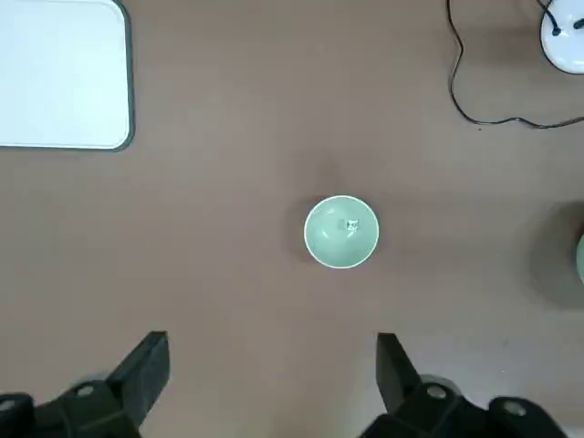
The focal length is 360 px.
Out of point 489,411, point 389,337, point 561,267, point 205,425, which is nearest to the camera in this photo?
point 489,411

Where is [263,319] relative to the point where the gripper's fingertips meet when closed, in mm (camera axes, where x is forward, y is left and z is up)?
(500, 48, -127)

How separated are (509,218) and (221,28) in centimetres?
58.7

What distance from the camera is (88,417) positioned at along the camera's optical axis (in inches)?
3.26

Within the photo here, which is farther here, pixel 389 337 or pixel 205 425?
pixel 205 425

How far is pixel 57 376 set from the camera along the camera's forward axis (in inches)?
26.87

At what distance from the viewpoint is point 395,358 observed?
0.385 ft

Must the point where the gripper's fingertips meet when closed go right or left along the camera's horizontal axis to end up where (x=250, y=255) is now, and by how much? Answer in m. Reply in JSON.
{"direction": "left", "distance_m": 0.069}

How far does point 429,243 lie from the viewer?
0.627m

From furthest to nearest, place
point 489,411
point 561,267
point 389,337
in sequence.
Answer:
1. point 561,267
2. point 389,337
3. point 489,411

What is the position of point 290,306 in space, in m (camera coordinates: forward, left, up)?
(0.651, 0.005, -0.151)

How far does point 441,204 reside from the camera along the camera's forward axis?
0.615m

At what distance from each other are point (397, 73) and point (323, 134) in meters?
0.156

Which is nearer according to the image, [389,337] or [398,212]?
[389,337]

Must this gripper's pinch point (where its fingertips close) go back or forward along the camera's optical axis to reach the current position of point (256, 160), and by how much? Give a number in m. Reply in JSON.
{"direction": "forward", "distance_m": 0.452}

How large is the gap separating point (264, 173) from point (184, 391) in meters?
0.449

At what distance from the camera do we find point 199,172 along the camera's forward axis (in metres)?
0.614

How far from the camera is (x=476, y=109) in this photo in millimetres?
587

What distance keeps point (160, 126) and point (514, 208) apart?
62.8cm

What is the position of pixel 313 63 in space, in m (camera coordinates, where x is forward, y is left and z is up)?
(0.580, -0.033, 0.264)

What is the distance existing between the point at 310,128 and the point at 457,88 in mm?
252

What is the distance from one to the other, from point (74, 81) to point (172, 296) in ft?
1.322

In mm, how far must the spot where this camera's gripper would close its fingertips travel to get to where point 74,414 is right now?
84

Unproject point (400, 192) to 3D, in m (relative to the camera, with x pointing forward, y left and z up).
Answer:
(0.613, -0.185, 0.055)

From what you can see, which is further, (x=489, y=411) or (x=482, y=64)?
(x=482, y=64)

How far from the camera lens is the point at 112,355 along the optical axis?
26.52 inches

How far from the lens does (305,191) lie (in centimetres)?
61.6
